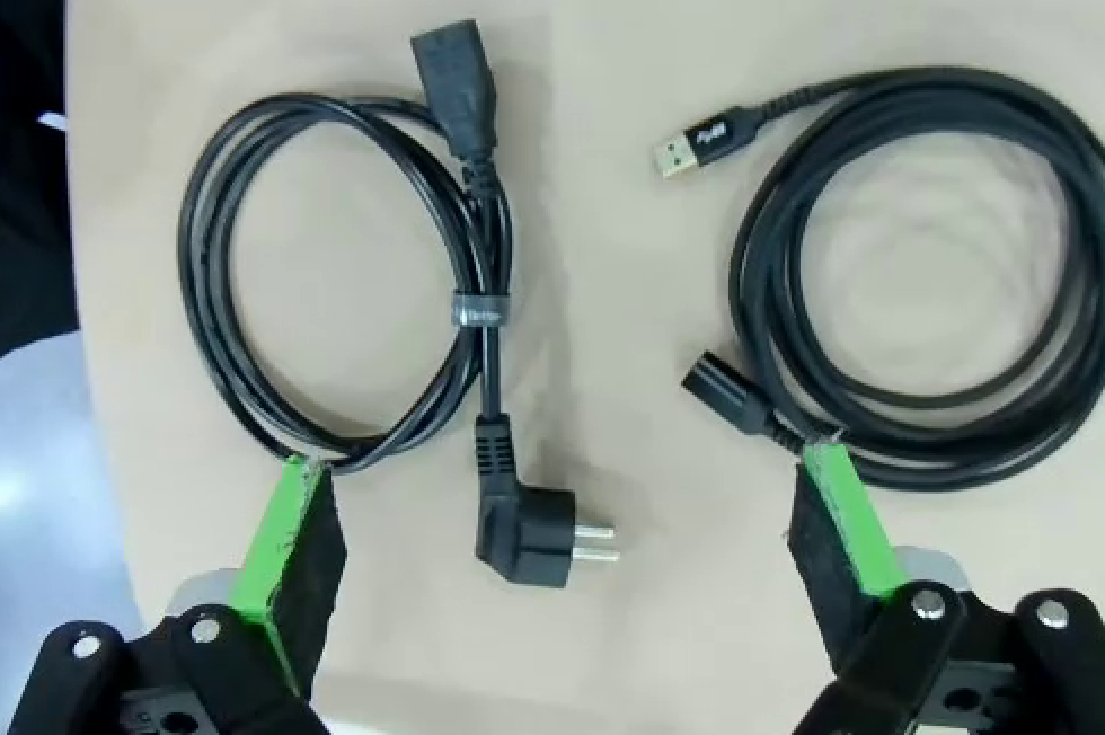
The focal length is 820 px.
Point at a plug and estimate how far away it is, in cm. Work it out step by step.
Pixel: (452, 64)
Edges: (443, 28), (479, 163)
Span in pixels = √((479 − 443)² + (163 − 28)²) = 140 px
Actual span ≈ 4.7 cm
Distance = focal length × actual span ÷ span in pixels = 820 × 4.7 ÷ 140 = 27.5 cm
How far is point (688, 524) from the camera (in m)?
0.29
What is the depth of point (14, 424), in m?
1.60
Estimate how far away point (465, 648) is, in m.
0.33
